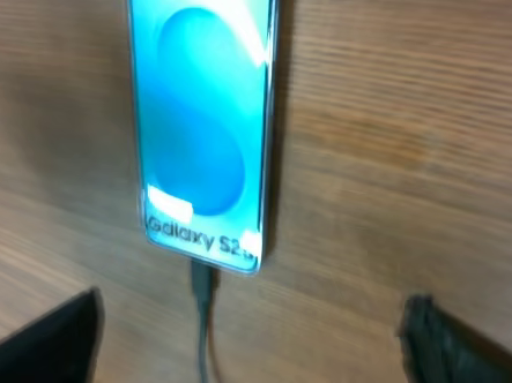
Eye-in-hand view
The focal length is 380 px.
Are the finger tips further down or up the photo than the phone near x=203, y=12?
down
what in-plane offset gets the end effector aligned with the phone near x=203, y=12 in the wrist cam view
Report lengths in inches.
0.8 in to the left, 2.7 in up
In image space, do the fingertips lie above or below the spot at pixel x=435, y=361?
above
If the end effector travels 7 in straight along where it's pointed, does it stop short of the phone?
no
